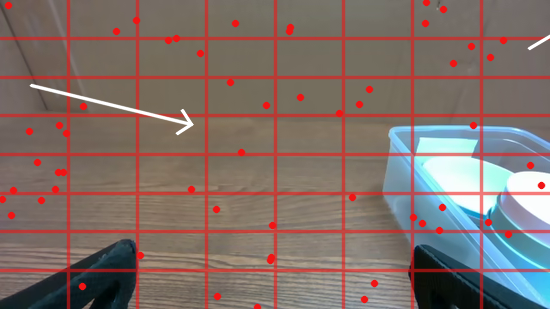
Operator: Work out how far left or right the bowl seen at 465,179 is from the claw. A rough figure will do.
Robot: 10 inches right
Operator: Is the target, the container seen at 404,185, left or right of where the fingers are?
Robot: right
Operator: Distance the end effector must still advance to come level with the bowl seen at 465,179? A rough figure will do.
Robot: 9 inches
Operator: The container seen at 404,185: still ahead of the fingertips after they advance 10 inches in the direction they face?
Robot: no
